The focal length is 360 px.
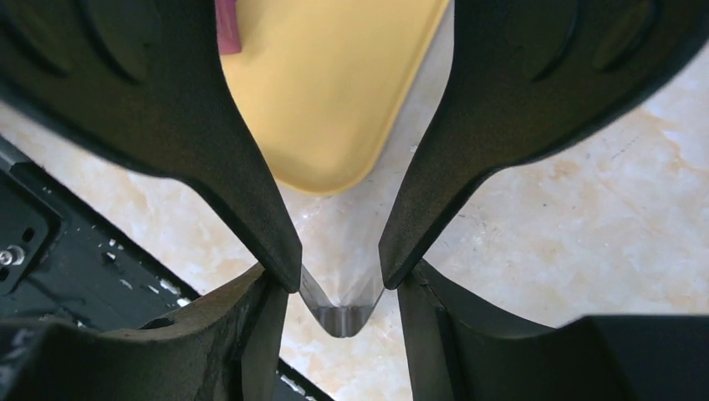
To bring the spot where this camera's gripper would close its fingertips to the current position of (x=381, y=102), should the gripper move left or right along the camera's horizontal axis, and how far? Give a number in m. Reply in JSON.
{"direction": "right", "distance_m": 0.019}

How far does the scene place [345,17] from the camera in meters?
0.199

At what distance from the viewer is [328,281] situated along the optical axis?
232mm

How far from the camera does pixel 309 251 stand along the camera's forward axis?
231 millimetres

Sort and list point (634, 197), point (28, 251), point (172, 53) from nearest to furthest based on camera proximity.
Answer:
point (172, 53) < point (634, 197) < point (28, 251)

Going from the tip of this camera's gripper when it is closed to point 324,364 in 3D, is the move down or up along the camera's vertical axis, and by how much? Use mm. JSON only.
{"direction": "down", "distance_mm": 88}

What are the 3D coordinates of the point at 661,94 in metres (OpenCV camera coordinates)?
(0.169, -0.060, 0.197)

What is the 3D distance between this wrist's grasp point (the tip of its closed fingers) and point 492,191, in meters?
0.111

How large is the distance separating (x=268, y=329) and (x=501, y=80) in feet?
0.294

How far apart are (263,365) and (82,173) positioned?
0.708 ft

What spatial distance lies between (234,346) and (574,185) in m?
0.207

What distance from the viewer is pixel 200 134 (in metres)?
0.065

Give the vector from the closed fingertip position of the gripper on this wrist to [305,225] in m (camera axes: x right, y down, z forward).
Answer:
(-0.027, -0.006, 0.079)

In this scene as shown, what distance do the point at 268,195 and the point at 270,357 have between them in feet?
0.164

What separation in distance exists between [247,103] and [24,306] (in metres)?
0.216

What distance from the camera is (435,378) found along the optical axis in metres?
0.084

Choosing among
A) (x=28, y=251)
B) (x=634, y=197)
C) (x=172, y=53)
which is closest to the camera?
(x=172, y=53)

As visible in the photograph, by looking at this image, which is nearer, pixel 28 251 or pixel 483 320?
pixel 483 320

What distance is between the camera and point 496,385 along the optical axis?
55 millimetres

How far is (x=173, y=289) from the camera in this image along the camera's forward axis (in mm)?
243

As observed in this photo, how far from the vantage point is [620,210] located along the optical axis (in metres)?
0.209

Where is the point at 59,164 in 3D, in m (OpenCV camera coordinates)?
(-0.196, -0.026, 0.237)

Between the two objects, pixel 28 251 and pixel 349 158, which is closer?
pixel 349 158

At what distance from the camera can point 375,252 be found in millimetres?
227

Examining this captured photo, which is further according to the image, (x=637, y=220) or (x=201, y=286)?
(x=201, y=286)

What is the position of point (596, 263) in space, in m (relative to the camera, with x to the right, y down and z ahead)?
(0.145, 0.036, 0.215)

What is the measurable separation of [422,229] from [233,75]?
17.1 cm
